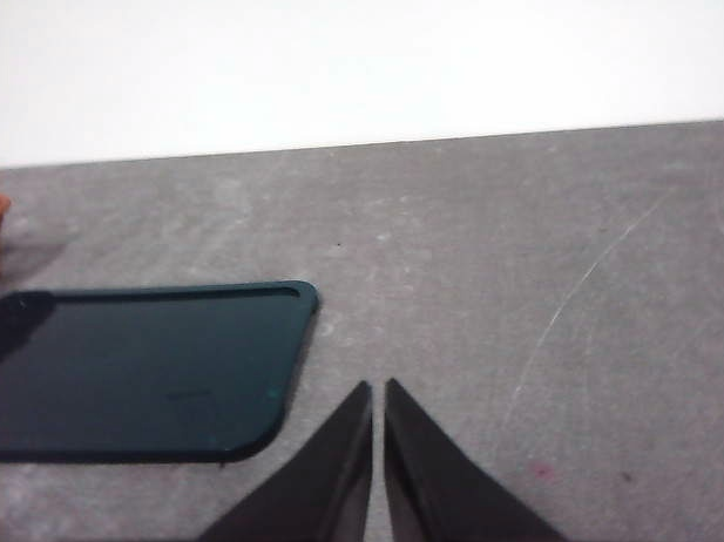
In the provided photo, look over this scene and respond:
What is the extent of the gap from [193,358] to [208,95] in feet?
1.475

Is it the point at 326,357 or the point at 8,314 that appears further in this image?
the point at 8,314

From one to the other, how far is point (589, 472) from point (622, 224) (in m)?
0.266

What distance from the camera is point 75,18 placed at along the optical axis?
65.6 cm

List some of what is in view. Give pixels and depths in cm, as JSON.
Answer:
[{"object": "dark tray", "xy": [143, 367], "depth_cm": 34.5}]

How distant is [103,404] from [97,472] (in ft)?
0.162

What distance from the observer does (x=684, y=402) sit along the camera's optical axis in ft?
0.896

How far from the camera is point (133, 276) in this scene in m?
0.461

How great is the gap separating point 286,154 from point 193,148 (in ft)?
0.427

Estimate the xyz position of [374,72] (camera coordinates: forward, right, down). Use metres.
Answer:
(0.648, 0.016, -0.243)

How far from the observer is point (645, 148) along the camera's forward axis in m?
0.591

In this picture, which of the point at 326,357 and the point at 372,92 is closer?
the point at 326,357

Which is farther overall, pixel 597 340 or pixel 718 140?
pixel 718 140

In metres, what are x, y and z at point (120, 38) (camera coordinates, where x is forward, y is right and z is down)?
(0.662, -0.297, -0.287)

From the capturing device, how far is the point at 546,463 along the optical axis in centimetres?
25.2

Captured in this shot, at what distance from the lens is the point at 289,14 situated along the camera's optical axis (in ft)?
2.056

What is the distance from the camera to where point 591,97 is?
0.635 metres

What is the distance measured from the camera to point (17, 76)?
0.701m
